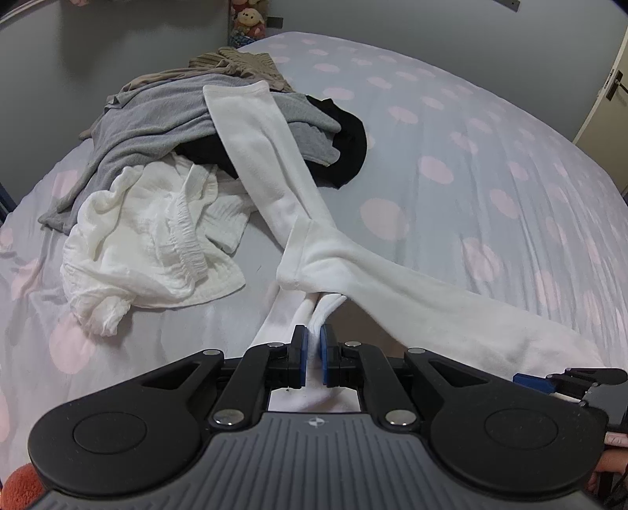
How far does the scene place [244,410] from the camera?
0.061 metres

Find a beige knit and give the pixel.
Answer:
(240, 65)

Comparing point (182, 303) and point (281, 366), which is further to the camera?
point (182, 303)

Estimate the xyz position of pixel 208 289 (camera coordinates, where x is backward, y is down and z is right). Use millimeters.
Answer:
(-280, 30, -110)

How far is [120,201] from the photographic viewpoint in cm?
27.4

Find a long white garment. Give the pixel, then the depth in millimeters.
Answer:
(275, 165), 321 millimeters

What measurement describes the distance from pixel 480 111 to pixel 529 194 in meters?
0.399

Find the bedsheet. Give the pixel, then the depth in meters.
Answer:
(471, 165), 0.496 meters

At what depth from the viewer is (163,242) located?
258mm

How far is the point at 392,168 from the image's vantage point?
441 mm

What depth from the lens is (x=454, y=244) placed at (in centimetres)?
36.6

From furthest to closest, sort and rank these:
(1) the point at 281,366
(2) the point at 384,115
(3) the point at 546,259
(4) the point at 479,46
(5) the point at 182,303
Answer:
(4) the point at 479,46 → (2) the point at 384,115 → (3) the point at 546,259 → (5) the point at 182,303 → (1) the point at 281,366

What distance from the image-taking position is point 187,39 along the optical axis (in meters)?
1.257

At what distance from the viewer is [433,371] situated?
0.080 meters

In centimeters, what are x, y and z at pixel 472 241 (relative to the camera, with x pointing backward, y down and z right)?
(-37.4, -2.7, 22.5)

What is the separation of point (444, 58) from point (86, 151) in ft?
6.347

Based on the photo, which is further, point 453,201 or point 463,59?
point 463,59

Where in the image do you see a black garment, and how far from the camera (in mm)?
(349,145), 437 mm

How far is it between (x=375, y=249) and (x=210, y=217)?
0.640ft

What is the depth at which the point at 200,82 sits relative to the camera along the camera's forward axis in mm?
357

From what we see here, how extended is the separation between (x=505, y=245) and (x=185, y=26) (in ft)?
6.268
